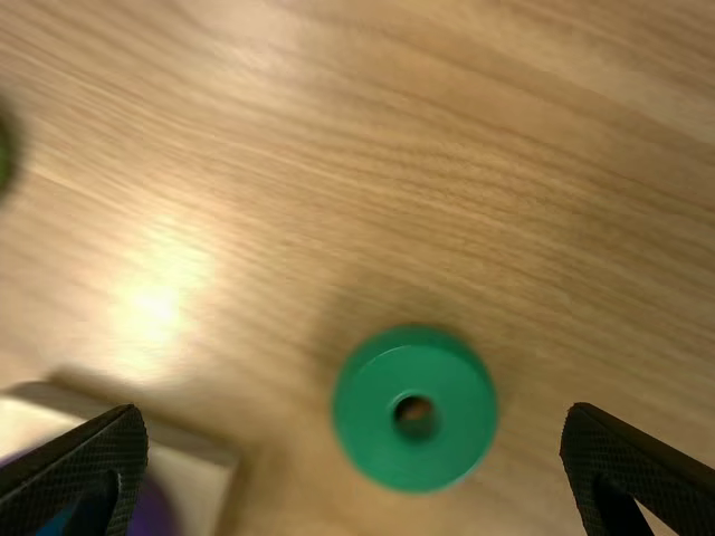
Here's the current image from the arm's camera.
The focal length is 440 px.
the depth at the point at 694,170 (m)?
0.155 meters

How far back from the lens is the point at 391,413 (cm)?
14.5 centimeters

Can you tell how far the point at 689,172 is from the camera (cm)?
15.5 centimeters

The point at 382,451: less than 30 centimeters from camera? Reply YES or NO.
YES

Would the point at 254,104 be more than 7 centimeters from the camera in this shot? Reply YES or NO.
YES

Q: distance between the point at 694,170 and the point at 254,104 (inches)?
6.4 inches

